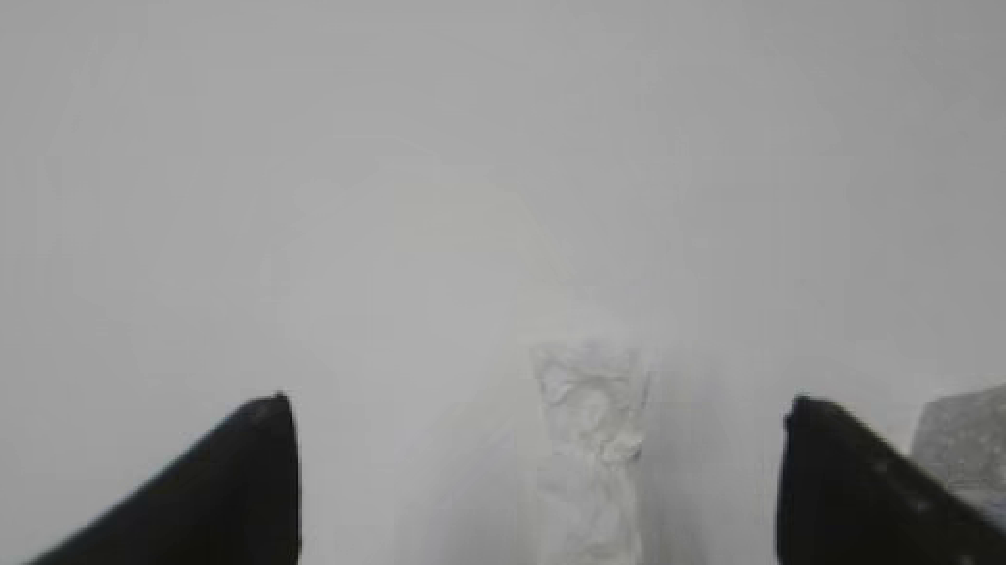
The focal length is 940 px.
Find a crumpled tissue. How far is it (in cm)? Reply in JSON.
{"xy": [591, 487], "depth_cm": 33.7}
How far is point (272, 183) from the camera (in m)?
0.392
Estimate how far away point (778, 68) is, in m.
0.411
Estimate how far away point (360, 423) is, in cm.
36.3
